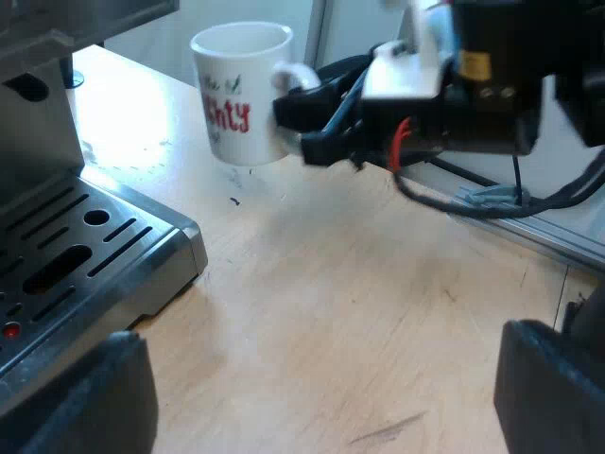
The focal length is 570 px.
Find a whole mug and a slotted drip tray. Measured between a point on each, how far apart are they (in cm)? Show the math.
Whole mug: pixel (242, 95), depth ≈ 44.1 cm
Slotted drip tray: pixel (105, 245), depth ≈ 42.8 cm
Offset in the image plane ≈ 15.3 cm
Depth offset = 44.1 − 42.8 = 1.3 cm
Distance = √(offset in the image plane² + depth offset²) = √(15.3² + 1.3²) = 15.4 cm
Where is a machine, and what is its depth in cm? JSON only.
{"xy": [38, 123], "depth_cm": 43.1}
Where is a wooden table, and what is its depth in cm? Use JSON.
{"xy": [358, 312], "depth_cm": 49.5}
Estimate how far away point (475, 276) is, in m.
0.553
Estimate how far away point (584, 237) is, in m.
0.595
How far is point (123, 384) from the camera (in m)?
0.102
